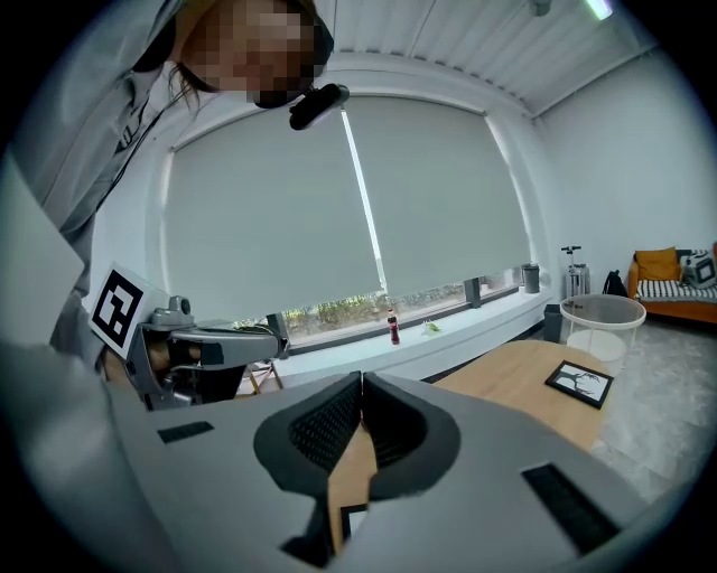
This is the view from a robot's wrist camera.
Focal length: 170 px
What's the range from the camera to pixel (x=403, y=323)? Answer in a sentence.
Looking through the camera, pixel (x=403, y=323) is about 1367 mm away.
Tell me the distance between the cola bottle at (x=394, y=328) and pixel (x=456, y=273). Answer in a sentence.
The distance of the cola bottle at (x=394, y=328) from pixel (x=456, y=273) is about 719 mm.
How far away from the viewer does pixel (x=364, y=346) sit? Answer in a sentence.
In camera coordinates, pixel (x=364, y=346) has a depth of 1203 mm.
